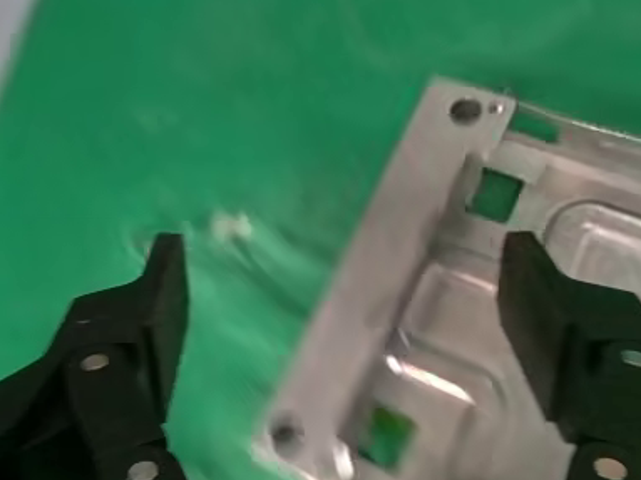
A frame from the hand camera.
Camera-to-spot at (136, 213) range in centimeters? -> 23.1 cm.
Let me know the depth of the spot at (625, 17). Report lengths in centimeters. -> 21.7 cm.
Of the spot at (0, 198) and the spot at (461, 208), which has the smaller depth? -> The spot at (461, 208).
